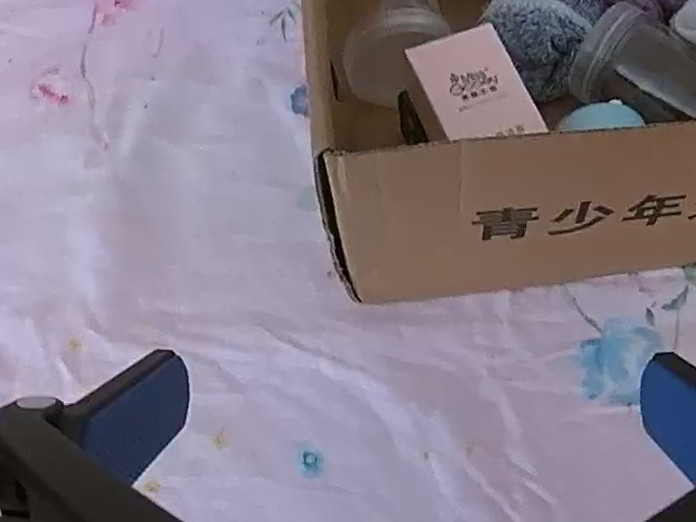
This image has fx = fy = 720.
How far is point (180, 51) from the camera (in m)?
0.37
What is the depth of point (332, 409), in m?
0.27
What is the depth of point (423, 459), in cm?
25.9
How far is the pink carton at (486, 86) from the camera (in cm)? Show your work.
Real span ≈ 3.8 cm
Endpoints: (428, 105), (519, 76)
Span in pixels = √((519 - 428)² + (105 - 76)²) = 96 px
Distance from the camera = focal length × real span / span in pixels = 720 × 3.8 / 96 = 28.5 cm
